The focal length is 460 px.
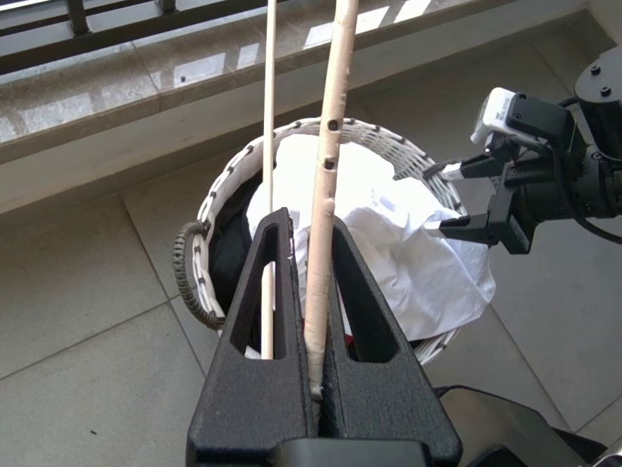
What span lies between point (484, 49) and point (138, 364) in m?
1.132

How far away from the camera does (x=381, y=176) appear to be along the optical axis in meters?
0.605

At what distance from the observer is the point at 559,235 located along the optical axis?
1179mm

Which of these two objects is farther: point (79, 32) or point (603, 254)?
point (603, 254)

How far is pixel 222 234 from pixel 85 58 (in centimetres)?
34.2

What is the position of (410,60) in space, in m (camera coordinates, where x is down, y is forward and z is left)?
(-0.390, 1.079, -0.219)

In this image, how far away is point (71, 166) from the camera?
733 millimetres

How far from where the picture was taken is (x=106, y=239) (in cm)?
84.7

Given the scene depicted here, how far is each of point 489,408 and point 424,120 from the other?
2.349 ft

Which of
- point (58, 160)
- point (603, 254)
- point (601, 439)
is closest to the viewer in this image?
point (58, 160)

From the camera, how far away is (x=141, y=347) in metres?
0.806

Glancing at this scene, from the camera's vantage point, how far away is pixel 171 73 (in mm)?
692

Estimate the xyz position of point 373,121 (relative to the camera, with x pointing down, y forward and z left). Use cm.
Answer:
(-26.4, 112.1, -14.3)

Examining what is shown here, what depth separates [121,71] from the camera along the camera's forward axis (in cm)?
66.7

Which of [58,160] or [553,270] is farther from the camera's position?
[553,270]

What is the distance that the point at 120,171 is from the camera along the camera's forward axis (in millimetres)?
826

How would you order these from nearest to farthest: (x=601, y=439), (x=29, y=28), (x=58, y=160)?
(x=29, y=28) < (x=58, y=160) < (x=601, y=439)

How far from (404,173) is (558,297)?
631 millimetres

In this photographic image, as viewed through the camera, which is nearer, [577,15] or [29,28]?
[29,28]

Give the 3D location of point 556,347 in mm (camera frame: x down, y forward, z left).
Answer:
(250, 1072, -533)

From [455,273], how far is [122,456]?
0.609 metres

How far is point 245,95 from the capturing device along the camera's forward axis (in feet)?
2.705

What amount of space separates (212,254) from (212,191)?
0.083 meters
